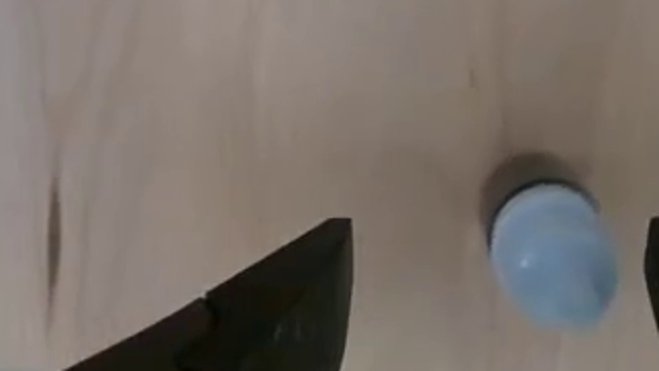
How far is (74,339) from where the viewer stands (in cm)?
16.2

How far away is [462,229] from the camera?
0.472ft

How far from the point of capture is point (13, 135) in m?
0.155

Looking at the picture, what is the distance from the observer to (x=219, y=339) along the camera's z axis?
7.4cm

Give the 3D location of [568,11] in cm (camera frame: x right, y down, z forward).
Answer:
(5.0, -3.7, 13.1)

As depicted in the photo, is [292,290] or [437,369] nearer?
[292,290]

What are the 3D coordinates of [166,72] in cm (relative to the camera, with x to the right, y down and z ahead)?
(-3.5, -2.5, 14.7)

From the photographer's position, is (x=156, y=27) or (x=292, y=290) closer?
(x=292, y=290)

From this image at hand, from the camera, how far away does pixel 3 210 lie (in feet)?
0.523

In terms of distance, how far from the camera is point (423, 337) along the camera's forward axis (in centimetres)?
15.0

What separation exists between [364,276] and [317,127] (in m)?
0.035

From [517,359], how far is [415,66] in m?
0.070

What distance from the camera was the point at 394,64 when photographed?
139 mm

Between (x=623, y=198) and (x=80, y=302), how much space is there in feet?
0.406

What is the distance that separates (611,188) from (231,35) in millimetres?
88

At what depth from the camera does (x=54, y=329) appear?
16.3cm

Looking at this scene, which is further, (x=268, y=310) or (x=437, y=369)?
(x=437, y=369)
